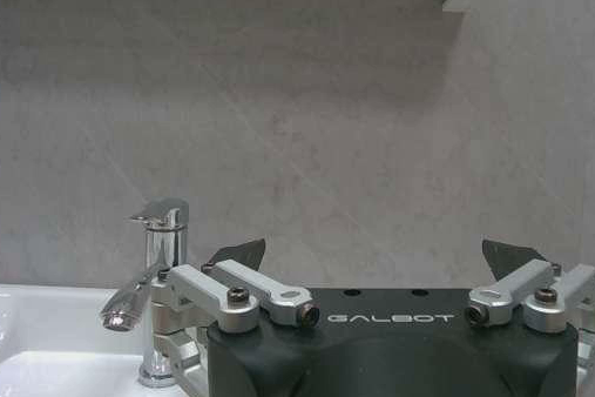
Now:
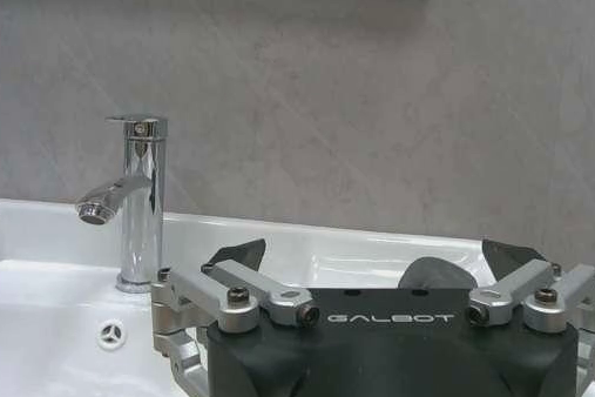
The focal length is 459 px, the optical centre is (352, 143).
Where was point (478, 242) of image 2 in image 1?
hidden
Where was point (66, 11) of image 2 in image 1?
[83, 92]
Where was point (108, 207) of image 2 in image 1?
[133, 313]
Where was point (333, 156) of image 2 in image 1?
[356, 229]
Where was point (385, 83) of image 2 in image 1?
[407, 153]
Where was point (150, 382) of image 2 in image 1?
out of view
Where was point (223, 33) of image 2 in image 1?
[241, 109]
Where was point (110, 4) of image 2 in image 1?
[127, 84]
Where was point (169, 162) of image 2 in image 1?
[190, 244]
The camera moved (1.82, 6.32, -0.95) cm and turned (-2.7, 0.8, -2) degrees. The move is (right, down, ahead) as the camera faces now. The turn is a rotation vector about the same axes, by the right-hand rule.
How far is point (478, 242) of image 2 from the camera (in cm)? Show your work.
In image 1: hidden, so can't triangulate
Depth ~ 58.0 cm
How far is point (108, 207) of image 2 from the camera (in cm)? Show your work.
In image 1: (133, 313)
Lens distortion: small
With the camera's turn undone = (133, 313) rotated by (2.7, -0.8, 2) degrees = (123, 282)
Disparity in y = 282 - 207 = 75 px
Pixels from centre = 282 - 143 = 139 px
Depth = (focal length * move down - pixels from centre * move ahead) / disparity = (459 * 6.32 - 139 * (-0.95)) / 75 = (2900.88 - (-132.05)) / 75 = 3032.93 / 75 = 40.4 cm
